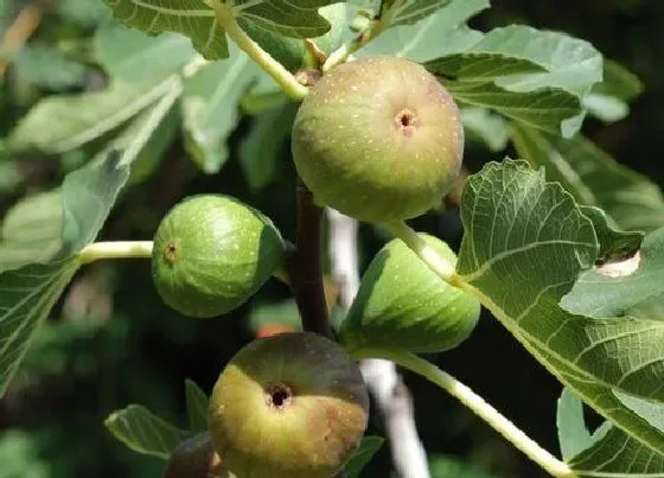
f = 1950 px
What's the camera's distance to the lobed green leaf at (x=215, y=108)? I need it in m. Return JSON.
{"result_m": 0.752}
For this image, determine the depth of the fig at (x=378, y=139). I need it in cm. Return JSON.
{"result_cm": 49.9}
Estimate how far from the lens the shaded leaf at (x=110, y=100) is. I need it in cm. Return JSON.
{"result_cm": 80.8}
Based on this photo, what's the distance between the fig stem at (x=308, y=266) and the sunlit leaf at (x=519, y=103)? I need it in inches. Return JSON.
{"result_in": 3.5}
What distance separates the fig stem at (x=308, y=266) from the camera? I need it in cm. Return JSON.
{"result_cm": 55.4}
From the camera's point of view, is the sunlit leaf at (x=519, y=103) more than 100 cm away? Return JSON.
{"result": false}
